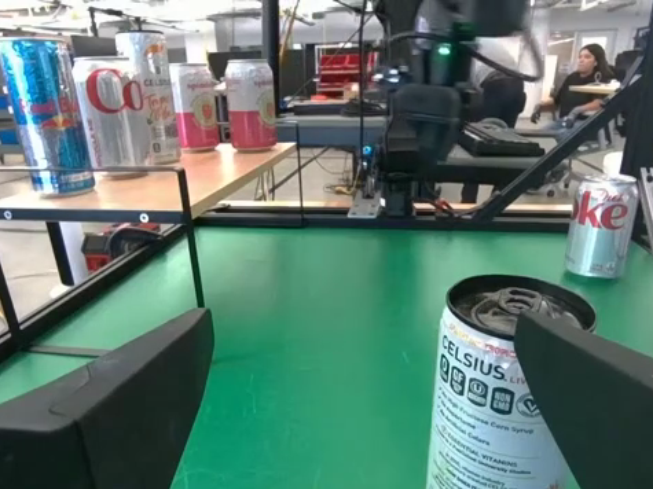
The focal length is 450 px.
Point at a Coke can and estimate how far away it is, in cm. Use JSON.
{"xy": [606, 194], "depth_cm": 51.4}
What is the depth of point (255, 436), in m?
0.321
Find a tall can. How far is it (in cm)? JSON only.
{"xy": [36, 62], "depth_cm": 36.7}
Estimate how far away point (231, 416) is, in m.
0.340
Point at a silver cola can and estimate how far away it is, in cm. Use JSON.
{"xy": [106, 77], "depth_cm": 44.0}
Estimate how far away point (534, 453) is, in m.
0.150
